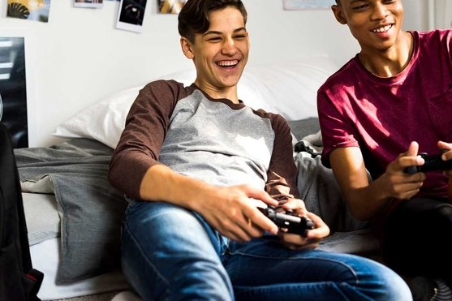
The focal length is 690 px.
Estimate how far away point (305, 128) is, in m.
2.404
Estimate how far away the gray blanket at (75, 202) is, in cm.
160.6
